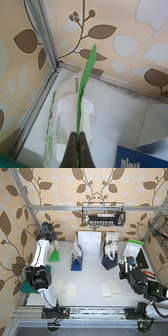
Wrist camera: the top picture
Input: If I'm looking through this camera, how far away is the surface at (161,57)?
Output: 29.0 centimetres
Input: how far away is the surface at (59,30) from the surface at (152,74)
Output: 36.1 centimetres
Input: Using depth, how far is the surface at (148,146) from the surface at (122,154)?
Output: 8.2 centimetres
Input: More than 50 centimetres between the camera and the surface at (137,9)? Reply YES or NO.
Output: NO
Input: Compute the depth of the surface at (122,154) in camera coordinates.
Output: 29.4 centimetres
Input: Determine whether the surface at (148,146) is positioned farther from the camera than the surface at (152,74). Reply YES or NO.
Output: NO
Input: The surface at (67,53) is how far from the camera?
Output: 40.1 centimetres
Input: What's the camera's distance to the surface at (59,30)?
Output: 32.1 centimetres
